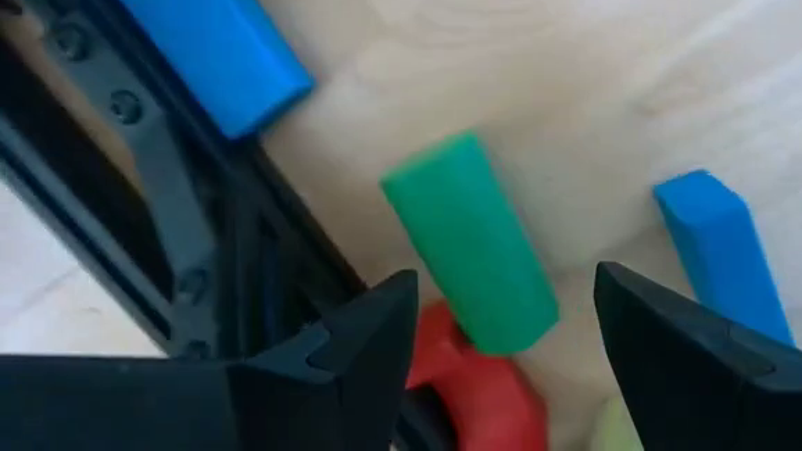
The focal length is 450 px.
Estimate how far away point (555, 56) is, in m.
0.133
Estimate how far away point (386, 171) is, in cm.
15.5
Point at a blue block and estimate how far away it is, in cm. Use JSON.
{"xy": [704, 210], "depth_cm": 11.9}
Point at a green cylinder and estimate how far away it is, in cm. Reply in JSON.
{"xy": [454, 210], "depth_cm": 12.7}
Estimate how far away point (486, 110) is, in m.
0.142
